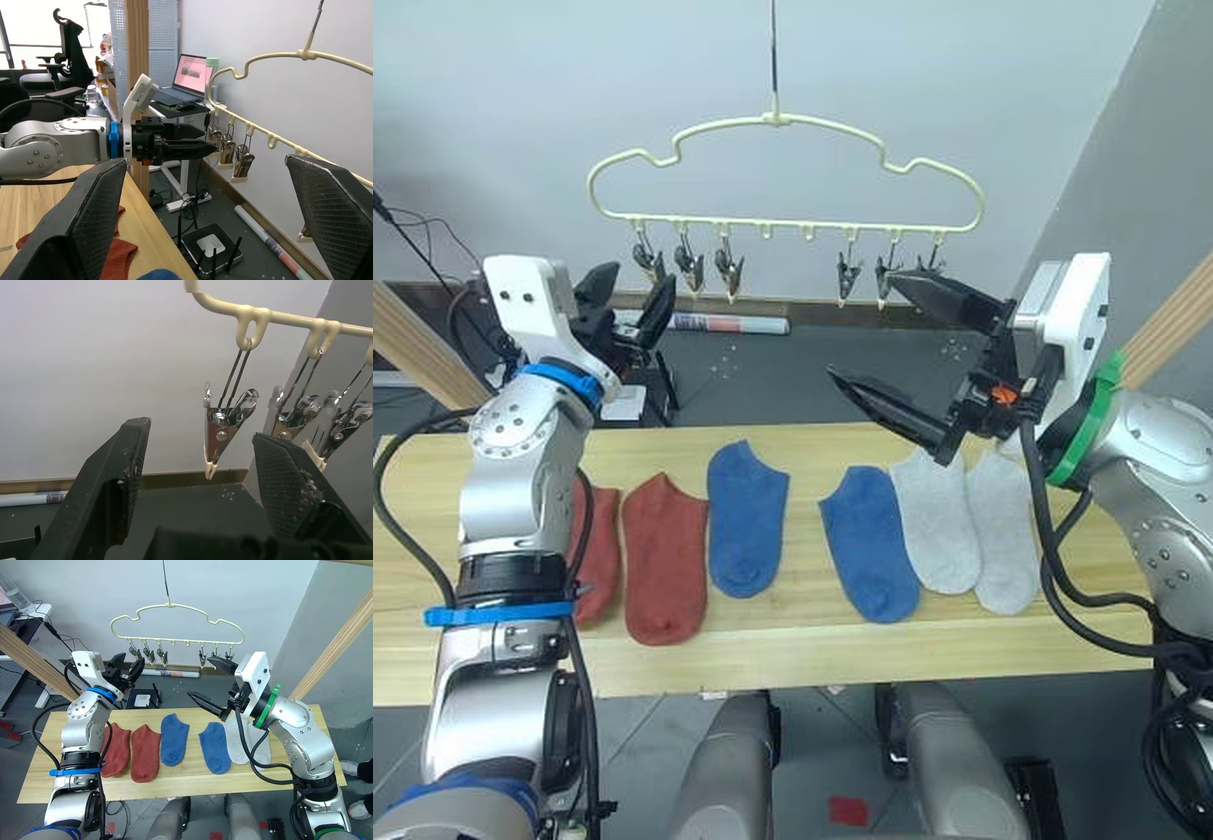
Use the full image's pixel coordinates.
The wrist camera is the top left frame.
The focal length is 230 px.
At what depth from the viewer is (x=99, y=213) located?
73 millimetres

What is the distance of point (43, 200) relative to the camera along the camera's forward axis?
48.1 centimetres

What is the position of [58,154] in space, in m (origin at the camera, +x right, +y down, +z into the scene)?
(-0.143, 0.017, 0.257)

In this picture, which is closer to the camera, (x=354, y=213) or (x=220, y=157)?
(x=354, y=213)

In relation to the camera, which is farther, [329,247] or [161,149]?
[161,149]

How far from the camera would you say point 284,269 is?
114.7 centimetres

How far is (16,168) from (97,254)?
22.5cm

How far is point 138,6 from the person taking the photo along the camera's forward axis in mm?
422

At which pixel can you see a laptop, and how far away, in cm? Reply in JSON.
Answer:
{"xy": [187, 70], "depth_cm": 144.5}

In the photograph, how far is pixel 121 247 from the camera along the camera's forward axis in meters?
0.38

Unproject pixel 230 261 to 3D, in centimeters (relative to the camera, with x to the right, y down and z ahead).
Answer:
(20.0, 56.2, 106.3)

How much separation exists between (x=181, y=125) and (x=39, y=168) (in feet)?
0.59

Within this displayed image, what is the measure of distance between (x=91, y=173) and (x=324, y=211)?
8.0 centimetres

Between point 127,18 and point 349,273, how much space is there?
0.47m

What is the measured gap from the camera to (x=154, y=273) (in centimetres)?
34.0

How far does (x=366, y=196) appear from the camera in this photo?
66 millimetres

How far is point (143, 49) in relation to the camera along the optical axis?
46.6 centimetres

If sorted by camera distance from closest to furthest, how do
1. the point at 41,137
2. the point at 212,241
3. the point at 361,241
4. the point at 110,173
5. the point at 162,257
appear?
the point at 361,241 < the point at 110,173 < the point at 41,137 < the point at 162,257 < the point at 212,241
